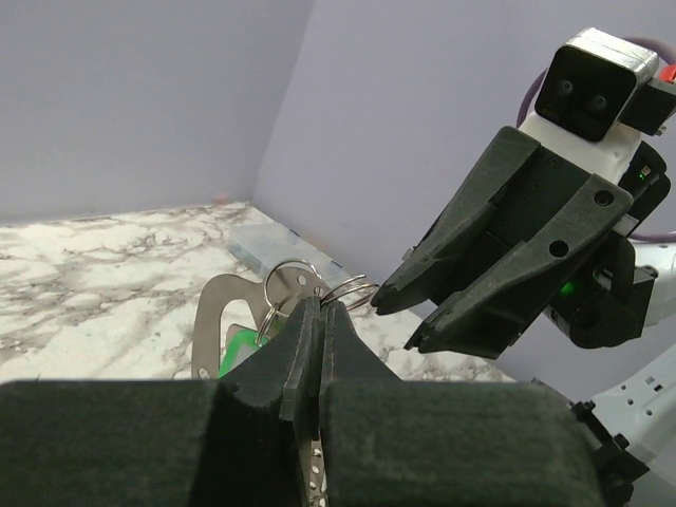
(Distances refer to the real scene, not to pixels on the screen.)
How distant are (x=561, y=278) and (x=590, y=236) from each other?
2.4 cm

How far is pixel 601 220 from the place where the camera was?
0.605 feet

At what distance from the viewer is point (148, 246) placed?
0.670 metres

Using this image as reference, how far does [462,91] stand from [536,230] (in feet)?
2.037

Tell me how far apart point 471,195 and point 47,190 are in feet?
2.155

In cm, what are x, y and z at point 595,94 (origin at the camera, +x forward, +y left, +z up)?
(20.0, -12.4, 8.0)

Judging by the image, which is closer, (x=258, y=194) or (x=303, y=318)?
(x=303, y=318)

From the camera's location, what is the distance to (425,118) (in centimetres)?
78.6

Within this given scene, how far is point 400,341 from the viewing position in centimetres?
72.1

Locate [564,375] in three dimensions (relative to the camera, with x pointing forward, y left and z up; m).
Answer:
(0.748, -0.406, -0.213)

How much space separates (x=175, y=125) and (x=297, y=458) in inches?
30.16

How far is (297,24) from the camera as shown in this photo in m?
0.831

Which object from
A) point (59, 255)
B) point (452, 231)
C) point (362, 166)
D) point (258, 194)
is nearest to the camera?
point (452, 231)

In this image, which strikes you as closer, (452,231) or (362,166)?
(452,231)

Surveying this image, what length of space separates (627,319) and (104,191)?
29.13 inches

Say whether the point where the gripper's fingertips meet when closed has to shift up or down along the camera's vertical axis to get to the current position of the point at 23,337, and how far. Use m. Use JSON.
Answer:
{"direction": "down", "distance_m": 0.065}

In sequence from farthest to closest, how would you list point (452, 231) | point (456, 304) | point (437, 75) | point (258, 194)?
point (258, 194) > point (437, 75) > point (452, 231) > point (456, 304)

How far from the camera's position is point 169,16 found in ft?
2.017

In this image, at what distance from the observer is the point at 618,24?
61.7cm

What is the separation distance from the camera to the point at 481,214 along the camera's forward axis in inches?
7.81

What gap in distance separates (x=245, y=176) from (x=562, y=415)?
0.987m

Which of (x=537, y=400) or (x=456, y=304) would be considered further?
(x=456, y=304)

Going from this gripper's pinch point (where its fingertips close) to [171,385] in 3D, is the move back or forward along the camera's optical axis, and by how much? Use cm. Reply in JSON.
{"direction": "back", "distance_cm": 11.4}

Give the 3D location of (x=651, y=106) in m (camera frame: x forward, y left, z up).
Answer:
(0.188, -0.143, 0.070)

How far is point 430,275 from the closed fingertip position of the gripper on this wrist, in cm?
6.7

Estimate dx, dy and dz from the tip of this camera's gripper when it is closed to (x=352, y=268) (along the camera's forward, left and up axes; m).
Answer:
(0.768, -0.030, -0.004)

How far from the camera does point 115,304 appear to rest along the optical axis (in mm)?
528
